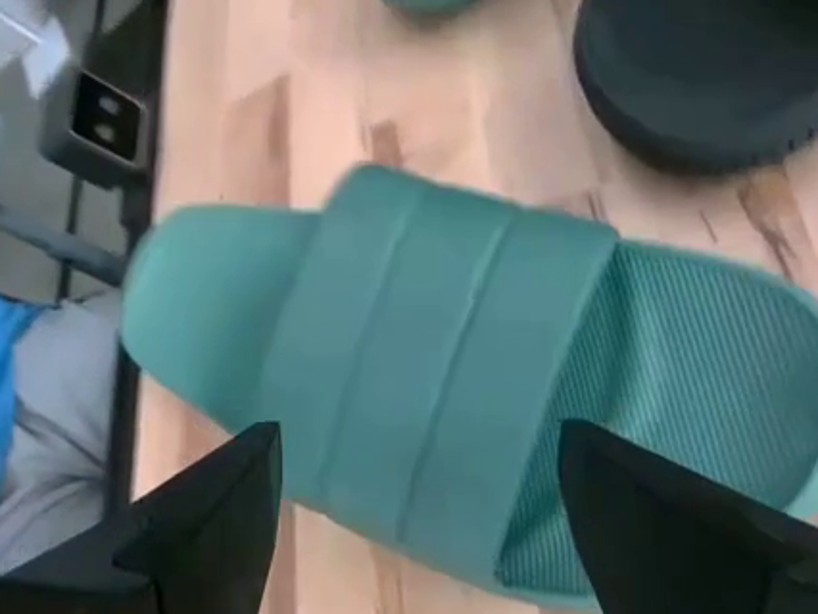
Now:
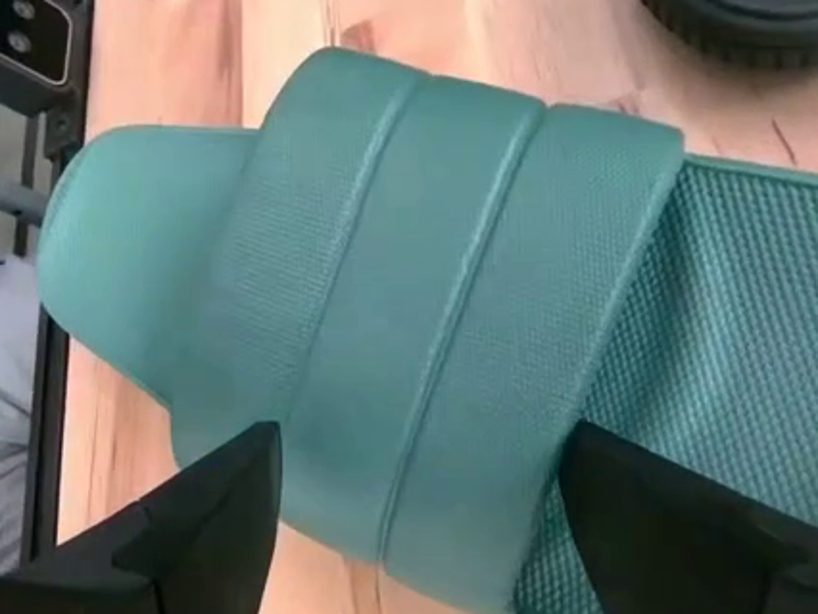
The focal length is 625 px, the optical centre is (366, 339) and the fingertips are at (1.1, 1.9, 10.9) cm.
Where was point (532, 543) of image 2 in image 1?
[510, 530]
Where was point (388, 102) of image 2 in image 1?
[407, 206]
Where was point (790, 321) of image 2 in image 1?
[701, 363]
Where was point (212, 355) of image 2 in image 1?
[276, 389]
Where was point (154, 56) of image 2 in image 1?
[214, 141]
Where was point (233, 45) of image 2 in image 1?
[281, 137]
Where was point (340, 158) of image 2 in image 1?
[373, 246]
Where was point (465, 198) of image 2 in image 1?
[460, 276]
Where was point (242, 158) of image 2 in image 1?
[295, 235]
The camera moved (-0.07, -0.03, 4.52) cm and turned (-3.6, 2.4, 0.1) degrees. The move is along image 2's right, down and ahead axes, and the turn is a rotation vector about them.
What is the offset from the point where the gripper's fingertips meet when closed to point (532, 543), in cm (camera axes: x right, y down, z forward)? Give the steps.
Match in image 1: (510, 530)
Lens distortion: small
With the camera's turn undone = (510, 530) rotated by (3.6, -2.4, -0.1) degrees = (481, 486)
Disparity in y = 486 - 543 = -57 px
Pixels from centre = 486 - 339 = 147 px
Depth = (focal length * move down - pixels from centre * move ahead) / disparity = (625 * (-0.03) - 147 * 4.52) / (-57) = (-18.75 - 664.44) / (-57) = -683.19 / (-57) = 12.0 cm
Right of the camera = (x - centre x) * depth / focal length = (532 - 366) * 12.0 / 625 = 3.2 cm
Down from the camera = (y - centre y) * depth / focal length = (543 - 339) * 12.0 / 625 = 3.9 cm
From the fingertips = (right, down, depth) - fingertips = (3.2, 3.9, 12.0) - (1.1, 1.9, 10.9) = (2.1, 2.0, 1.1) cm
If I closed now, would that point be between the fingertips? no
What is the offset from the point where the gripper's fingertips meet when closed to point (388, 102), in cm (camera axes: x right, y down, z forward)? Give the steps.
Match in image 1: (407, 206)
Lens distortion: small
With the camera's turn undone = (407, 206) rotated by (3.6, -2.4, -0.1) degrees = (381, 165)
Disparity in y = 165 - 102 = 63 px
Pixels from centre = 165 - 339 = -174 px
Depth = (focal length * move down - pixels from centre * move ahead) / disparity = (625 * (-0.03) - (-174) * 4.52) / 63 = (-18.75 - (-786.48)) / 63 = 767.73 / 63 = 12.2 cm
Right of the camera = (x - centre x) * depth / focal length = (388 - 366) * 12.2 / 625 = 0.4 cm
Down from the camera = (y - centre y) * depth / focal length = (102 - 339) * 12.2 / 625 = -4.6 cm
From the fingertips = (right, down, depth) - fingertips = (0.4, -4.6, 12.2) - (1.1, 1.9, 10.9) = (-0.7, -6.5, 1.3) cm
If I closed now, would that point be between the fingertips? no
